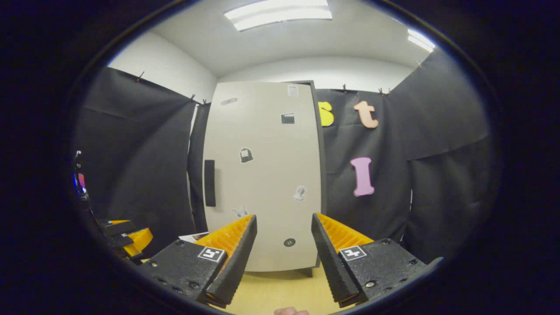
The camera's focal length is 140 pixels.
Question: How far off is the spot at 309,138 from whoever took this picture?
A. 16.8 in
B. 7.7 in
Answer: A

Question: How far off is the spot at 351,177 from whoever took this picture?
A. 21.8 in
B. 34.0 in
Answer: B

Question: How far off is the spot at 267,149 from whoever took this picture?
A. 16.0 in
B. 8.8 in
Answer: A

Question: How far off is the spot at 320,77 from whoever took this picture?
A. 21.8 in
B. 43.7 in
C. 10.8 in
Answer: B

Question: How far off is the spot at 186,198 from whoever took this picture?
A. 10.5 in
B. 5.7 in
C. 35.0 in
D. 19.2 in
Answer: C

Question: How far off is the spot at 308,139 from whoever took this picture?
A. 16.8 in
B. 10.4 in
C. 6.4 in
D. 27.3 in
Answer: A

